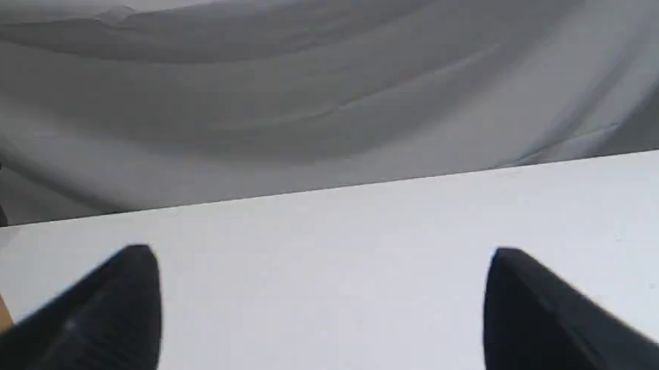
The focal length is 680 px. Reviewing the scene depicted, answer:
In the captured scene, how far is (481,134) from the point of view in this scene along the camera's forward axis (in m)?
1.001

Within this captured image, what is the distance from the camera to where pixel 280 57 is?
0.934 m

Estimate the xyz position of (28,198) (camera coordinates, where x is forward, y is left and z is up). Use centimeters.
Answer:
(107.1, 47.0, -2.0)

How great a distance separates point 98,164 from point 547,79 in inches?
26.55

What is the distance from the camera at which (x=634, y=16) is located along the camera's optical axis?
913 millimetres

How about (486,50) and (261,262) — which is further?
(486,50)

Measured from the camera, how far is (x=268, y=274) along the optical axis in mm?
564

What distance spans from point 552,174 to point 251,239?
0.944 feet

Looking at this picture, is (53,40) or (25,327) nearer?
(25,327)

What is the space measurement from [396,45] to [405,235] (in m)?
0.415

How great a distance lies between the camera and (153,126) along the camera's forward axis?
995 mm

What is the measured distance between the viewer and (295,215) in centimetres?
65.0

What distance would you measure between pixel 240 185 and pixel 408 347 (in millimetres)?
634

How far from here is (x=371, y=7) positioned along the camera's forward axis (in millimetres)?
888

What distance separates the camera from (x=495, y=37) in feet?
3.061

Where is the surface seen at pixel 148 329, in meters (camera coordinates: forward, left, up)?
(0.113, 0.030, -0.023)

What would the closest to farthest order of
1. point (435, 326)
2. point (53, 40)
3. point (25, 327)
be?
point (25, 327), point (435, 326), point (53, 40)

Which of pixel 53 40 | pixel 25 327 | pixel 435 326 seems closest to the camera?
pixel 25 327

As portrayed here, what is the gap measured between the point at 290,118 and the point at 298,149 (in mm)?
55

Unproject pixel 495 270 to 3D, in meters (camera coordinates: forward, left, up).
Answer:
(0.113, -0.027, -0.014)

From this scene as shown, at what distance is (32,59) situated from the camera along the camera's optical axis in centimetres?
93.8

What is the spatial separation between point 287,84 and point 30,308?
490 millimetres

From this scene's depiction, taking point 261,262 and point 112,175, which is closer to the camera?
point 261,262
